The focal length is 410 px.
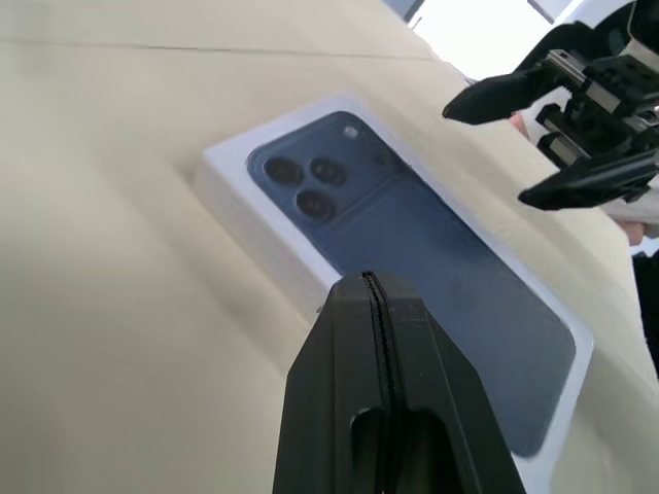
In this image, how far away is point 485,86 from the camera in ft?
0.76

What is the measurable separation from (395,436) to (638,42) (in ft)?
0.78

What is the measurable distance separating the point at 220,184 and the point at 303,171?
0.119 ft

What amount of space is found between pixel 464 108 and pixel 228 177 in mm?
150

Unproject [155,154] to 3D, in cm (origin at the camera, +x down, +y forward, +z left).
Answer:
(-4.1, 17.4, 7.5)

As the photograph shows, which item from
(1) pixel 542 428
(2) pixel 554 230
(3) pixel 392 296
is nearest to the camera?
(3) pixel 392 296

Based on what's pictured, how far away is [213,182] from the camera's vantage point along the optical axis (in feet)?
0.54

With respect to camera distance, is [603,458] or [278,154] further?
[603,458]

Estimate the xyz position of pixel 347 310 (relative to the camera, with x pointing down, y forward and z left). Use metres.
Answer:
(0.011, 0.076, -0.003)

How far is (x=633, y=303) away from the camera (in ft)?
1.37

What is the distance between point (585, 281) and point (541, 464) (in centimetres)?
28.1

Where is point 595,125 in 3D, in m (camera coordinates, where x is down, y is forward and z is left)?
(-0.069, 0.219, -0.146)

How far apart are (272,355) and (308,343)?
0.260ft

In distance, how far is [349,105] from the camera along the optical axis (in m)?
0.22

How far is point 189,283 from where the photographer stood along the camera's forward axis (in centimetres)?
14.7

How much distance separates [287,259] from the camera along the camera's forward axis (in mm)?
157

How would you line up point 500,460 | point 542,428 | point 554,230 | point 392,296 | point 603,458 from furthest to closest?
point 554,230
point 603,458
point 542,428
point 392,296
point 500,460

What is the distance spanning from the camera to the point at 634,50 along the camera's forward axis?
20.6cm

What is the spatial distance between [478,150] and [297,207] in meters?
0.33

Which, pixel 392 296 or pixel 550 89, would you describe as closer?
pixel 392 296

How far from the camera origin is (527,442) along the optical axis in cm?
15.2

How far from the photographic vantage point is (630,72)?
0.21 metres

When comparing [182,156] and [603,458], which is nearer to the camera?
[182,156]
